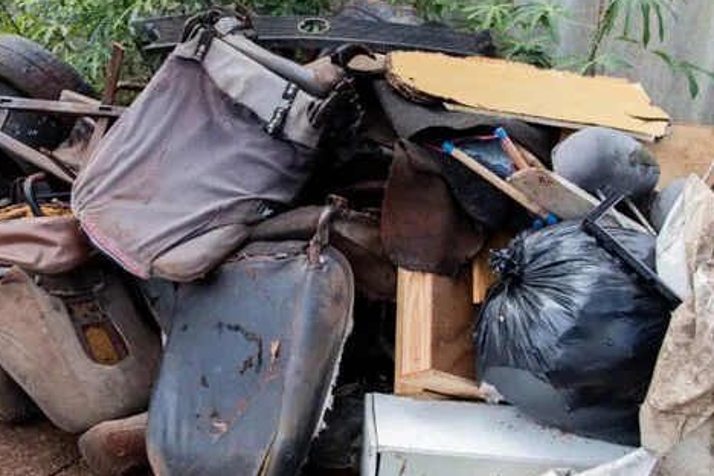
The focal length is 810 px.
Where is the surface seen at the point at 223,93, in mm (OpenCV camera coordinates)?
(-401, -430, 2410)

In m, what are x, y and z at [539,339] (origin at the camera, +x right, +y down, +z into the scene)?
(0.40, 0.22, 1.81)

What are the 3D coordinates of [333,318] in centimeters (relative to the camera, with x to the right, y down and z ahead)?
(-6, 20, 201)

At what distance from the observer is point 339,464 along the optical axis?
2.27m

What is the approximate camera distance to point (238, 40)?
8.08 ft

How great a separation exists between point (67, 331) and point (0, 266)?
0.29 metres

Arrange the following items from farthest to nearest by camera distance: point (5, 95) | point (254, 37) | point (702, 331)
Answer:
point (5, 95), point (254, 37), point (702, 331)

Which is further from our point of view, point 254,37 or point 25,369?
point 254,37

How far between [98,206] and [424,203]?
3.06 ft

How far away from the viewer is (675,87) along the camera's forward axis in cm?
371

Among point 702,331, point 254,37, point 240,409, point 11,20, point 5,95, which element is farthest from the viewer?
point 11,20

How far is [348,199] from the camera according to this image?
8.42 feet

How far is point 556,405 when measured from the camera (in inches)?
72.8

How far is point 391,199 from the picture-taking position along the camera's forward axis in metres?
2.27

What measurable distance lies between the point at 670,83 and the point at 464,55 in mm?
1265

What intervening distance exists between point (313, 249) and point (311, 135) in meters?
0.39

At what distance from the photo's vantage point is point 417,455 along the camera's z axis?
1798 mm

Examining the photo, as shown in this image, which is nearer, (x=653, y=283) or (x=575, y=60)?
(x=653, y=283)

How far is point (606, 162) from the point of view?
2152 mm

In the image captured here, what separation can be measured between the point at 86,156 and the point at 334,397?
1.32m

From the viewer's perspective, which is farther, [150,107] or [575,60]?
[575,60]

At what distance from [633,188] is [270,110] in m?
1.01

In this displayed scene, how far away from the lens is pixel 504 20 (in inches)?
139
